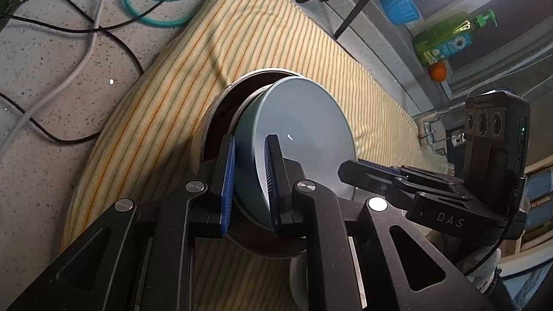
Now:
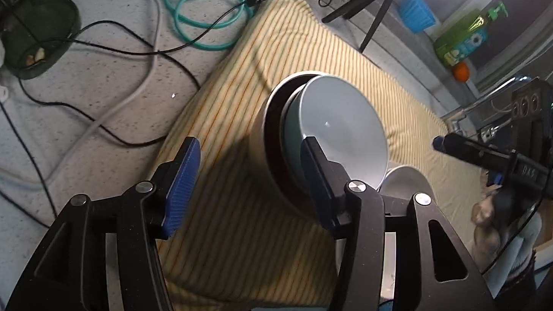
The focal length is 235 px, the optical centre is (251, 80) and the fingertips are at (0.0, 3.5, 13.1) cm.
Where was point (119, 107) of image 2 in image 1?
[52, 96]
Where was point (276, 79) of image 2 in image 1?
[234, 67]
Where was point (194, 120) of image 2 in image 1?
[130, 115]
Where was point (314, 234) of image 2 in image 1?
[267, 250]
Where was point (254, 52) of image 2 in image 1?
[210, 33]
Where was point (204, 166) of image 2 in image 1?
[140, 172]
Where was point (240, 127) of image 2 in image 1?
[184, 126]
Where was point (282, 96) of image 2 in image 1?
[241, 92]
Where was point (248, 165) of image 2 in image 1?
[190, 174]
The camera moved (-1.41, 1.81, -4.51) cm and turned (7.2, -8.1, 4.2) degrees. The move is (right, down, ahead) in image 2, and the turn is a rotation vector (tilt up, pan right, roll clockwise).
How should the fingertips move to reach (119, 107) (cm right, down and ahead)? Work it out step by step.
Same point in image 1: (52, 96)
Lens distortion: too large to triangulate
Depth by eye ≈ 19.8 cm
Right of the camera ≈ -12.6 cm
Down from the camera ≈ 2.6 cm
Offset = (right, down, depth) − fingertips = (-12.6, 2.6, 19.8) − (0.0, 3.5, 13.1) = (-12.6, -0.9, 6.7) cm
Would the fingertips close on that exact spot? no
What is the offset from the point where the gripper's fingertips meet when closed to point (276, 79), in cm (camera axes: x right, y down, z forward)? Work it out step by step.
Same point in image 1: (234, 67)
Lens distortion: small
With the camera's turn undone = (234, 67) rotated by (-7.2, 8.1, -4.2) degrees = (267, 97)
Shift in y = 97 − 79 = 18 px
Pixels from centre = 97 − 80 = 17 px
Depth = (focal length × move down − pixels from centre × move ahead) ÷ shift = (235 × 1.81 − 17 × (-4.51)) ÷ 18 = (425.35 − (-76.67)) ÷ 18 = 502.02 ÷ 18 = 27.9 cm
Right of the camera = (x − centre x) × depth ÷ focal length = (276 − 251) × 27.9 ÷ 235 = 3.0 cm
Down from the camera = (y − centre y) × depth ÷ focal length = (79 − 80) × 27.9 ÷ 235 = -0.1 cm
Offset = (right, down, depth) − fingertips = (3.0, -0.1, 27.9) − (0.0, 3.5, 13.1) = (3.0, -3.6, 14.8) cm
Would the fingertips close on that exact spot? no
